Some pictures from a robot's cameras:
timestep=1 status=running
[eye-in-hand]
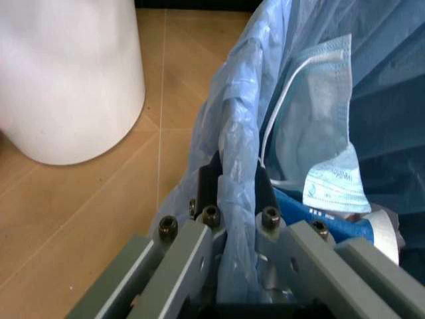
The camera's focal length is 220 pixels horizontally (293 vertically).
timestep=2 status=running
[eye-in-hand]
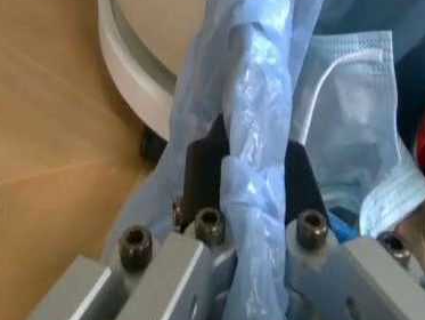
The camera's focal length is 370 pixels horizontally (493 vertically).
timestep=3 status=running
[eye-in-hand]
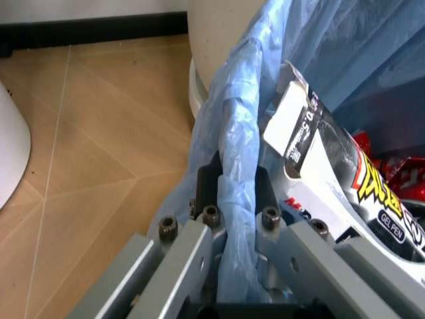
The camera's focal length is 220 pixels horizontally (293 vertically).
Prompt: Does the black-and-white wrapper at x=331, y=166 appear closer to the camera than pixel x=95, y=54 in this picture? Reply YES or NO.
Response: YES

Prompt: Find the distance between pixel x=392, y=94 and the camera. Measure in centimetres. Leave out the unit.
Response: 17.3

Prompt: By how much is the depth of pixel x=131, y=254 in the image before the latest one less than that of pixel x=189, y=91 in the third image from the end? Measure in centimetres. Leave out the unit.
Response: 54.8

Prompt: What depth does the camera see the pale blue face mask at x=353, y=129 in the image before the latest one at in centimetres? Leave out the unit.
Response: 18.5

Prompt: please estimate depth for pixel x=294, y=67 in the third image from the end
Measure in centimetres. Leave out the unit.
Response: 17.9

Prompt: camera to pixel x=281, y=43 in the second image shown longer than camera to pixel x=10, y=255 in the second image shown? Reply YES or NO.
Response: NO

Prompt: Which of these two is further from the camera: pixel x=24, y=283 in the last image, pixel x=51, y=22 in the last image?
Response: pixel x=51, y=22 in the last image

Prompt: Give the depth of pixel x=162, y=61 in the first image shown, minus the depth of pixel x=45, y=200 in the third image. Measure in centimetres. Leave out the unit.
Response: 20.7

